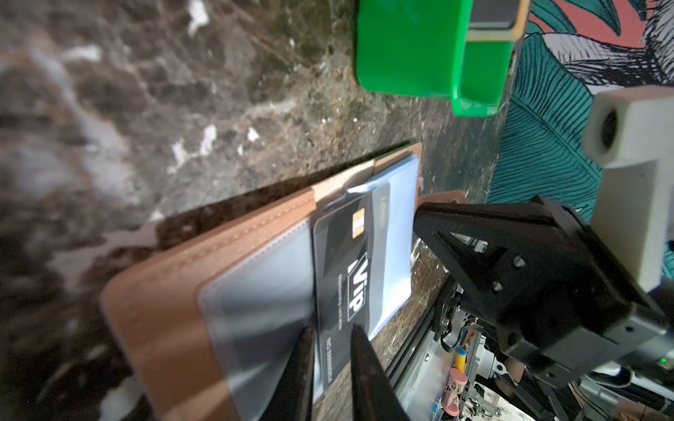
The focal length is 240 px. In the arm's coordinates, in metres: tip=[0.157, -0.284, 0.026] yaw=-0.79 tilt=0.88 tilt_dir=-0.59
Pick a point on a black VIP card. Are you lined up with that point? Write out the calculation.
Black VIP card: pixel (342, 230)
Going straight down, the gripper lands at: (319, 333)
Gap right in the image ≈ 0.014 m
Gap up in the image ≈ 0.038 m
Image right, in the arm's axes = (cos(yaw), sin(yaw)) = (cos(-0.79), sin(-0.79)) = (0.704, -0.710)
Image up, in the arm's axes = (-sin(yaw), cos(yaw)) = (0.710, 0.704)
Move = gap right * image right + gap up * image up = 0.014 * (0.704, -0.710) + 0.038 * (0.710, 0.704) = (0.037, 0.017) m
Goal = tip + move = (0.157, -0.284) + (0.037, 0.017) = (0.194, -0.267) m
Distance to move = sqrt(0.037^2 + 0.017^2) = 0.041 m
Lined up (within 0.02 m)? 0.041 >= 0.02, so no
